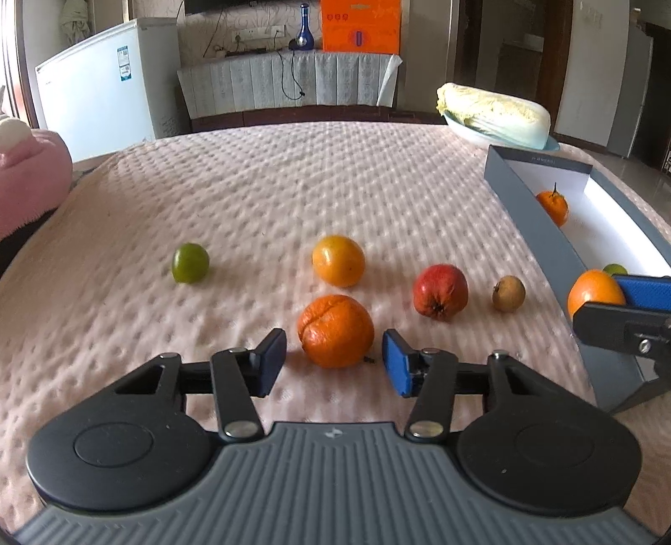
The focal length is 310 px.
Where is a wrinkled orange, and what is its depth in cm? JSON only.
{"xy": [336, 331], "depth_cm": 14.6}
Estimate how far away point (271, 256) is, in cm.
23.4
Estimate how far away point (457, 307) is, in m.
0.176
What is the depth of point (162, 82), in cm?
138.4
